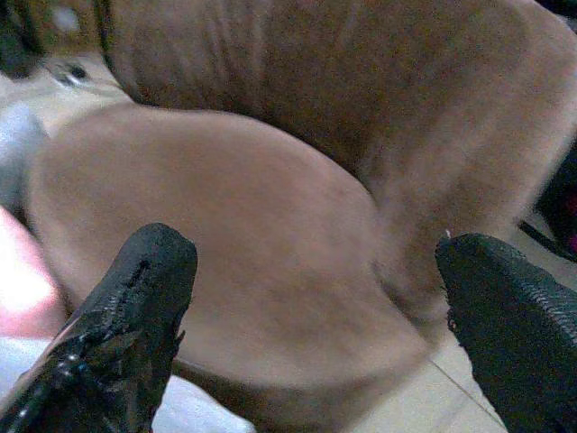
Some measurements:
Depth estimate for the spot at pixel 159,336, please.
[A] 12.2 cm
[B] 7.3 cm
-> [B]
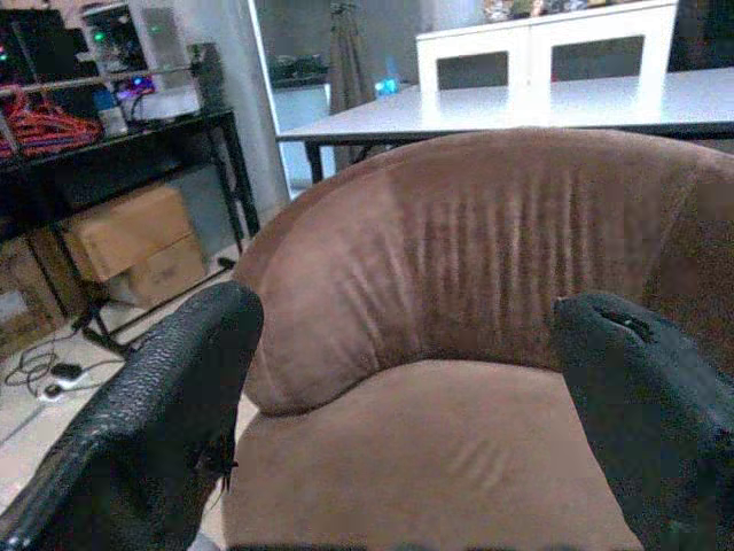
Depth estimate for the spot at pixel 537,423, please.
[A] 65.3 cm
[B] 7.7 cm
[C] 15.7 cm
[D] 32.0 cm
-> [A]
